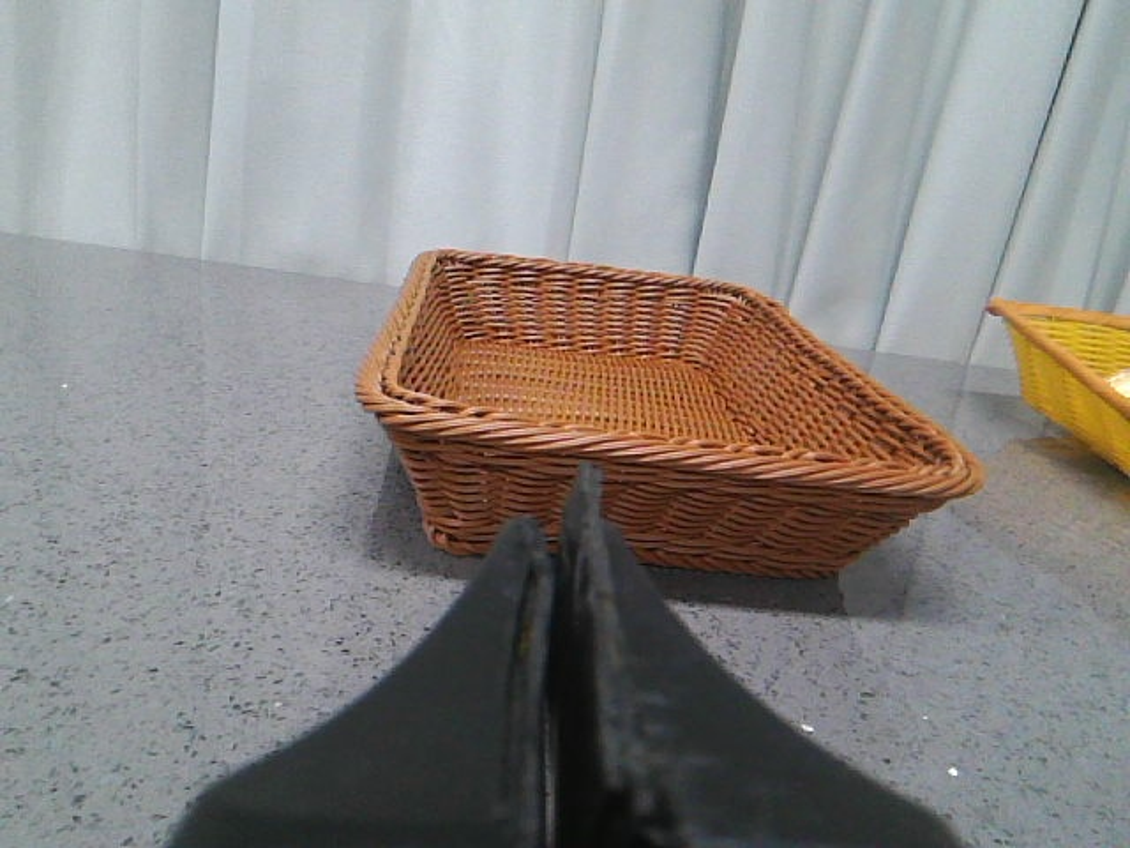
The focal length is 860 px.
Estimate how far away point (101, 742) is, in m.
0.23
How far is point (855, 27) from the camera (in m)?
0.74
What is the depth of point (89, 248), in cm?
74.2
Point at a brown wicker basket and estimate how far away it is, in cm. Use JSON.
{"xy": [671, 463], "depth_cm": 29.9}
